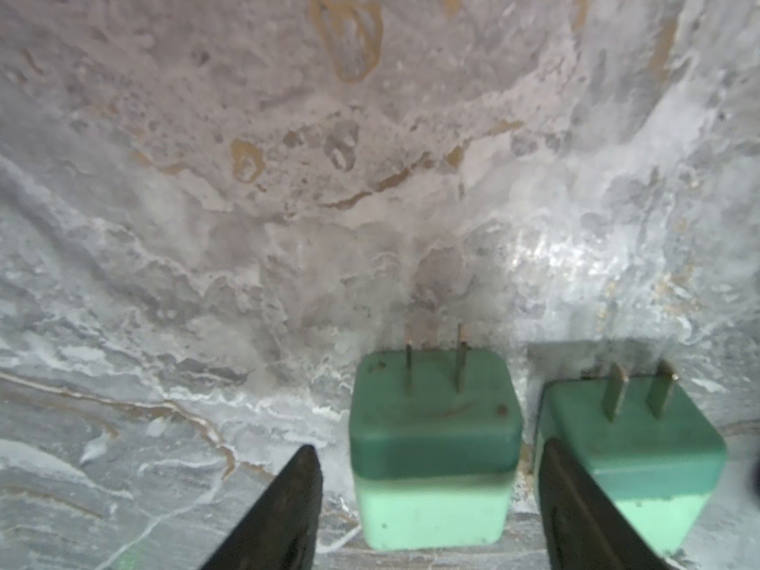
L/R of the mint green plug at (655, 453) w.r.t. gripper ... right
